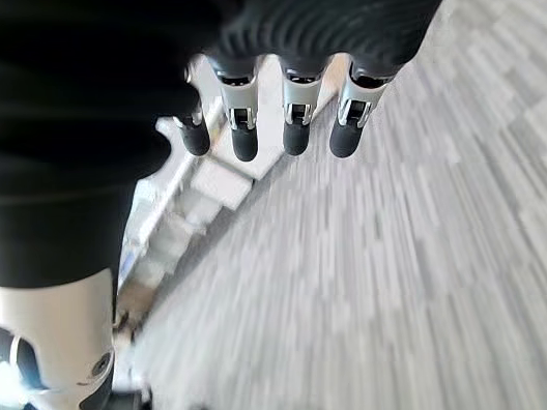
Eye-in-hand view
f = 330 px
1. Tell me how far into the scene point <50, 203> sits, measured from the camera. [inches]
around 3.0 inches
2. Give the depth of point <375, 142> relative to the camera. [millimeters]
around 1560 millimeters
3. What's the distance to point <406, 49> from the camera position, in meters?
around 0.089 meters
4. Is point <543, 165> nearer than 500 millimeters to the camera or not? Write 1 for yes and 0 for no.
0
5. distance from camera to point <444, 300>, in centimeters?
around 91.1 centimeters
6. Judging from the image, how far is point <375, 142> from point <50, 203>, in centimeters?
around 159.1 centimeters
